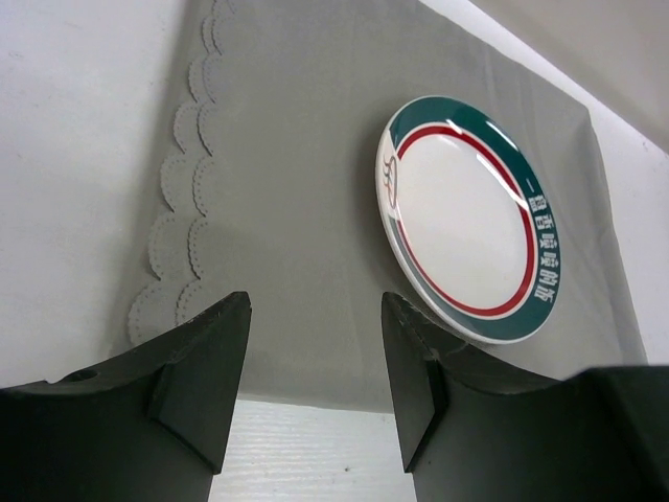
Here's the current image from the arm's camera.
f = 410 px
Query: To be horizontally centred in the wrist-camera photo, does the plate at column 465, row 218 need to move right or left?
Result: left
Query: Which way must the plate at column 465, row 218 move to reach the placemat at column 293, row 157, left or right?
Result: left
Query: Is the gripper's fingertip position short of the placemat at column 293, row 157 after moving 0.31 metres forward?
Result: No
